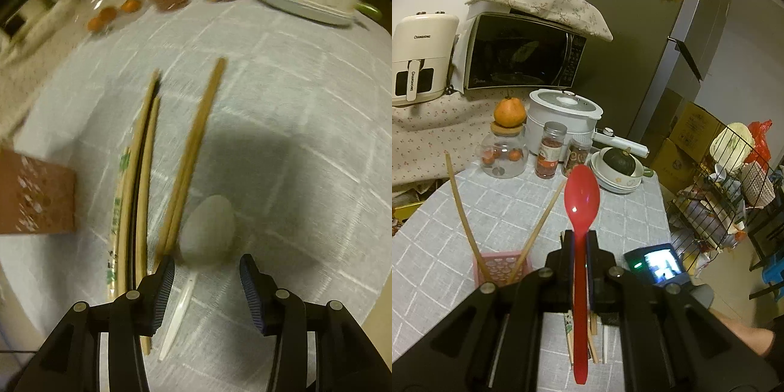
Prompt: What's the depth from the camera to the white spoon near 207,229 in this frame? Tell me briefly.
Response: Maybe 126 mm.

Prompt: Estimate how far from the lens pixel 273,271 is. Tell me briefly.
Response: Its depth is about 112 mm.

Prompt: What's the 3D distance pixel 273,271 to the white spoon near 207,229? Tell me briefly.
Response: Roughly 56 mm in a straight line.

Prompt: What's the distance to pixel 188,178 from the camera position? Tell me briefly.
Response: Close to 133 mm.

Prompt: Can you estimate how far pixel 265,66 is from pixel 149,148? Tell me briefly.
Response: About 128 mm, straight-line.

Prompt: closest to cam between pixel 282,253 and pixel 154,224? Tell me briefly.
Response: Closer: pixel 282,253

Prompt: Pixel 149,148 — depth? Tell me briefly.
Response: Looks like 142 mm.

